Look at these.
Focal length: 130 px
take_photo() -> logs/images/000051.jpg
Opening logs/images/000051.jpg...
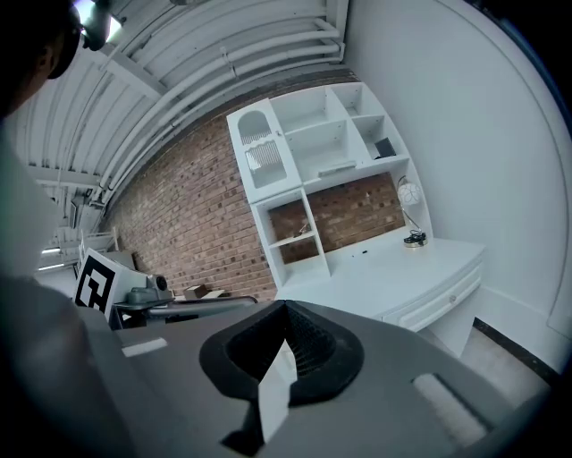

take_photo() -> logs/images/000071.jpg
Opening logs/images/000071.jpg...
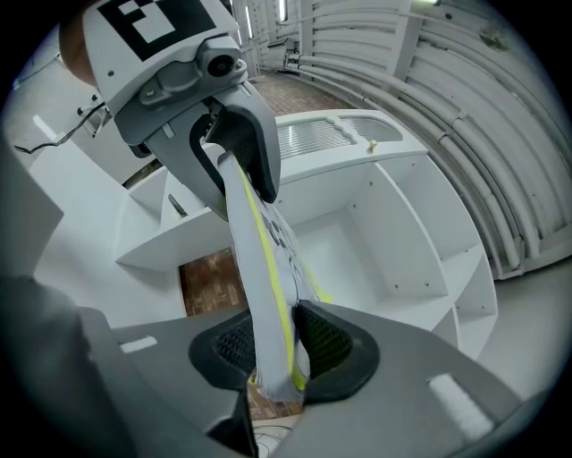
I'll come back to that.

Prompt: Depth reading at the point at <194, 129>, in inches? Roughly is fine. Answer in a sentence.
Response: It's about 3 in away.

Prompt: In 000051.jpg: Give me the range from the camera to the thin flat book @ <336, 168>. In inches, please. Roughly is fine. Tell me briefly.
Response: Roughly 23 in from the viewpoint.

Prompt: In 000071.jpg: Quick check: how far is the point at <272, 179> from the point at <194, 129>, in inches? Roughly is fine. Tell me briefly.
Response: Just about 3 in.

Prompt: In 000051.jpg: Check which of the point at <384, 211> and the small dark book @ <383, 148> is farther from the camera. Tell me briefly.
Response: Farther: the point at <384, 211>

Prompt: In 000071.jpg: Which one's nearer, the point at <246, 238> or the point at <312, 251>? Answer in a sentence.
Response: The point at <246, 238> is closer to the camera.

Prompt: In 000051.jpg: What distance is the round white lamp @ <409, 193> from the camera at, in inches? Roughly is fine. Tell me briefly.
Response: 22 in from the camera.

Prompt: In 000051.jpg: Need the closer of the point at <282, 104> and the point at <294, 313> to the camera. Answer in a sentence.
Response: I'd say the point at <294, 313>.

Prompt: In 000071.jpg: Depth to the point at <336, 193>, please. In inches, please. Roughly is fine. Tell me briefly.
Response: 16 in.

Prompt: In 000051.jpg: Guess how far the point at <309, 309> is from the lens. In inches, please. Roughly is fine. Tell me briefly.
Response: Looks like 4 in.

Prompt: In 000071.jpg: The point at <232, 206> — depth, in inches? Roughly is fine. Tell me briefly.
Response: Somewhere near 3 in.

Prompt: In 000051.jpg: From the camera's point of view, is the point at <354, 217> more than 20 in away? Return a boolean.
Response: true

